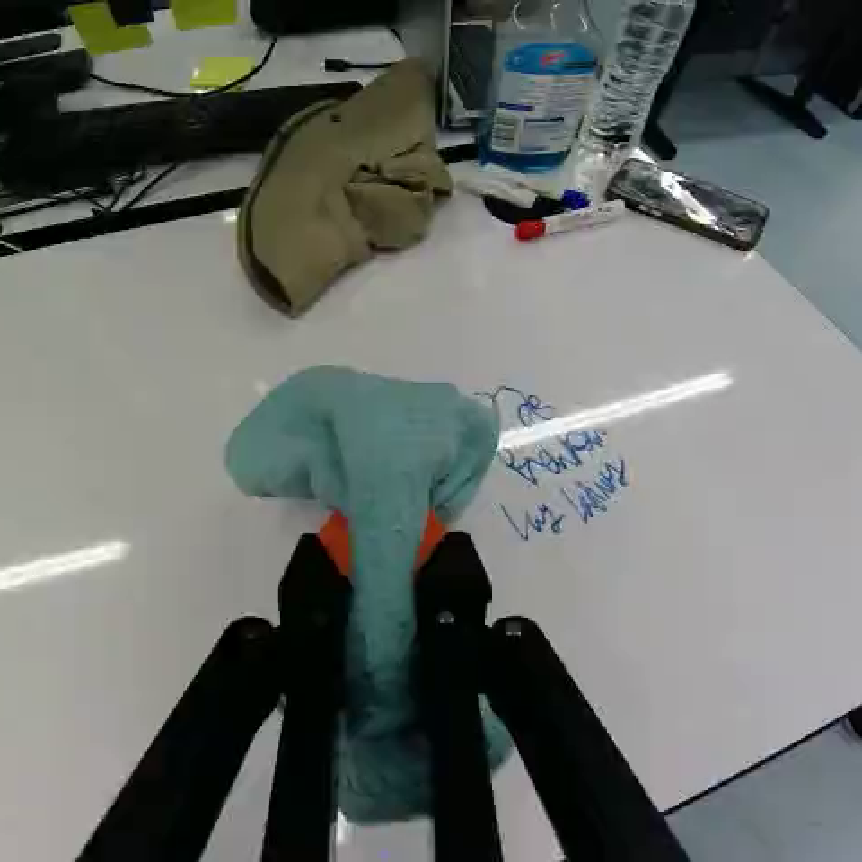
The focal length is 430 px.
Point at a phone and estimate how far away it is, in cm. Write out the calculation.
Pixel: (715, 214)
Endpoints: (617, 175), (762, 231)
Apparent size = √((762 − 617)² + (231 − 175)²) = 155 px
Physical size ≈ 16.0 cm
Depth = focal length × physical size ÷ apparent size = 430 × 16.0 ÷ 155 = 44.4 cm
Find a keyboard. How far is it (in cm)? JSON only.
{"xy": [61, 151], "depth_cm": 45.3}
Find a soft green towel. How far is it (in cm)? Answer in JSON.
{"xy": [388, 449], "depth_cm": 13.9}
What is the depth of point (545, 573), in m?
0.283
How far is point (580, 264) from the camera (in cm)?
42.4
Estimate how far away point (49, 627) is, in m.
0.268
